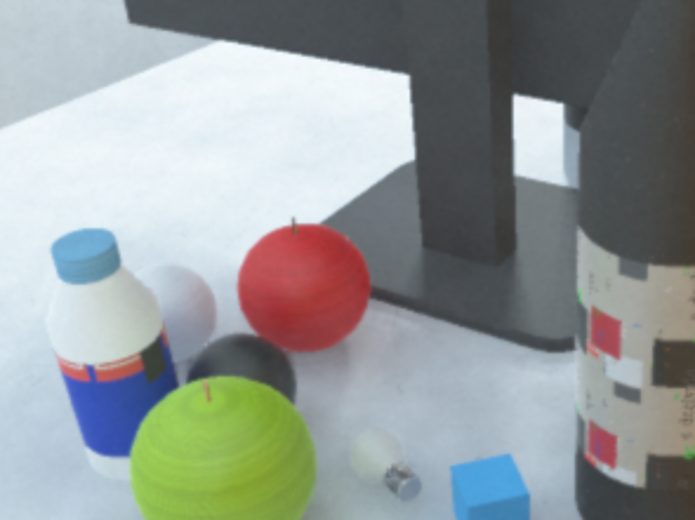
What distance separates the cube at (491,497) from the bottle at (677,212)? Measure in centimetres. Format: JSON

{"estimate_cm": 16.0}

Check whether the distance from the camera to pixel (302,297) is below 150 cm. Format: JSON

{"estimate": true}

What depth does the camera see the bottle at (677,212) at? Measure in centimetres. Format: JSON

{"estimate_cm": 39.4}

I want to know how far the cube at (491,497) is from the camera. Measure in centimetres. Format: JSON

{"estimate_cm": 48.4}

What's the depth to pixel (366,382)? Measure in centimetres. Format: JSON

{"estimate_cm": 61.5}

